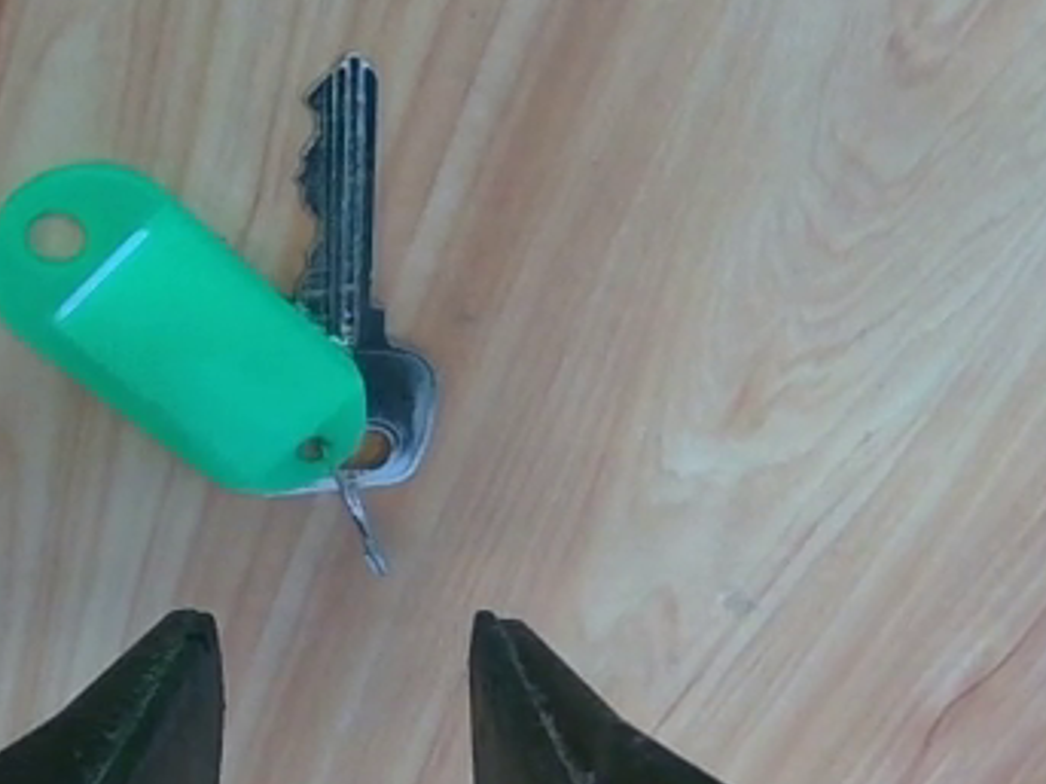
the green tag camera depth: 13.7 centimetres
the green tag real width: 2.2 centimetres
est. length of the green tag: 4.8 centimetres
